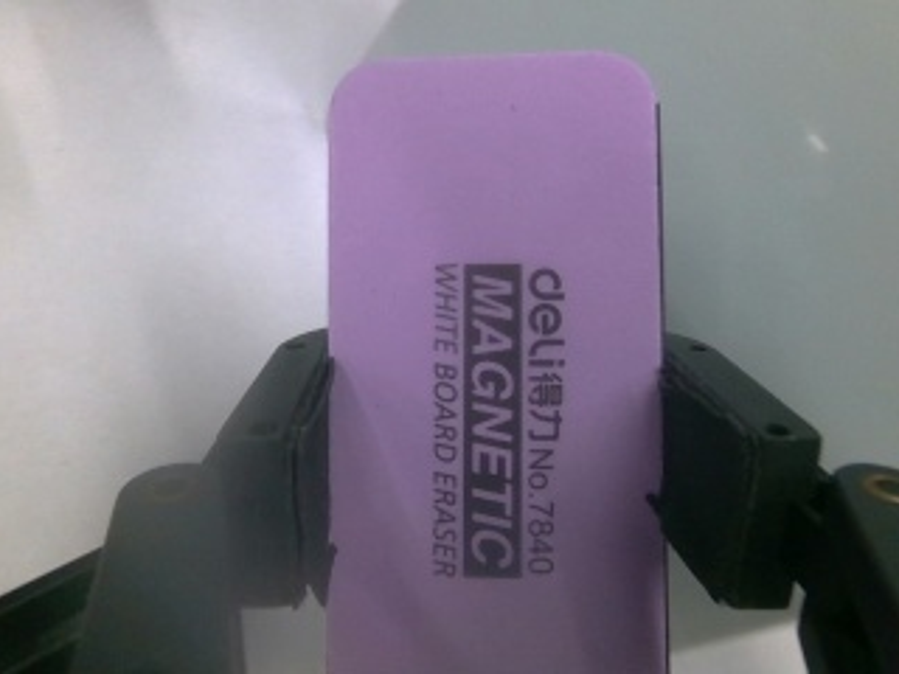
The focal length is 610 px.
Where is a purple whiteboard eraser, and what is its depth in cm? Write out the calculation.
Location: (495, 310)
Opposite edges: (335, 363), (658, 363)
Span in the image = 658 - 335 = 323 px
Real span: about 4.2 cm
Distance = focal length * real span / span in the image = 610 * 4.2 / 323 = 7.9 cm
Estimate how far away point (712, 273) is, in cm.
13.4
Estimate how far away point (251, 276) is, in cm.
20.2
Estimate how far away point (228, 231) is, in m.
0.207
